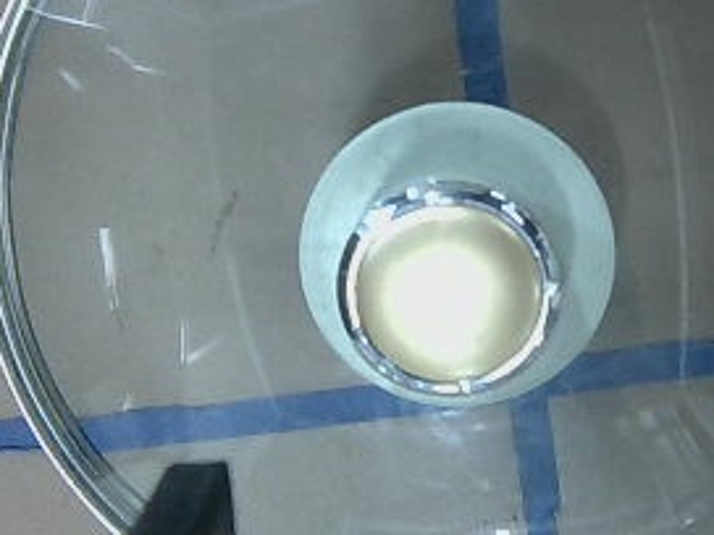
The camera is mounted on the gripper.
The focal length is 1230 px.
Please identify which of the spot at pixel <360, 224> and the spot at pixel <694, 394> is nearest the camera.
The spot at pixel <360, 224> sits closer.
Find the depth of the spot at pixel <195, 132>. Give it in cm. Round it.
That's 30 cm.
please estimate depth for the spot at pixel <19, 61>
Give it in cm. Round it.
Somewhere near 30 cm.
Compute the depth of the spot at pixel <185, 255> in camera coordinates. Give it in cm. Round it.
31 cm.
